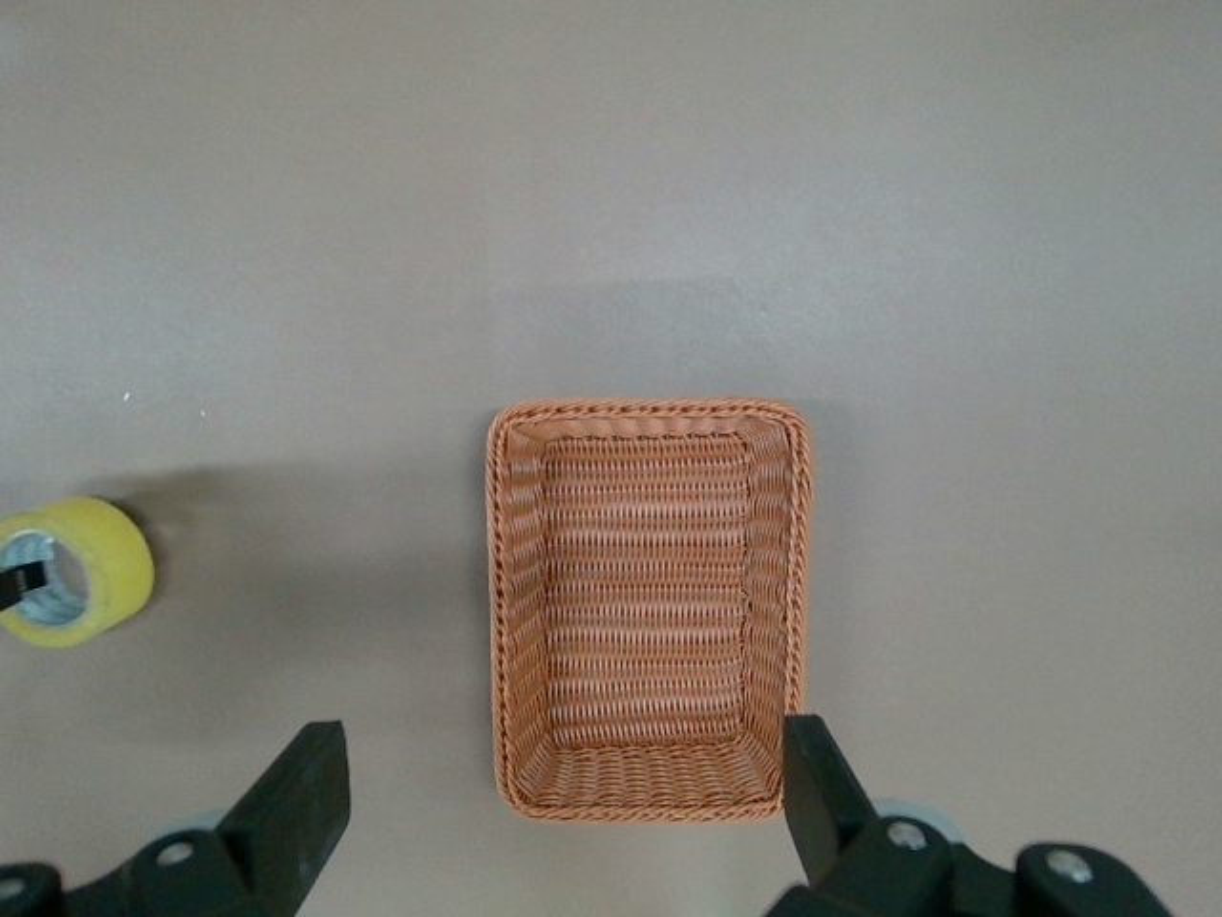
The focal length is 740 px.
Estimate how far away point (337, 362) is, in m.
0.590
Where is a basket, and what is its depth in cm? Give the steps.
Pixel: (652, 574)
Edge pixels: (649, 402), (649, 820)
Size in the image = 820 − 402 = 418 px
Actual size ≈ 32.8 cm
Depth = focal length × actual size / size in the image = 740 × 32.8 / 418 = 58.1 cm
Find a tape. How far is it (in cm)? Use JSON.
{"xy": [77, 570], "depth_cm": 59.1}
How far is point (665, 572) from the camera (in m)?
0.609
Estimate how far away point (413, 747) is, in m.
0.631
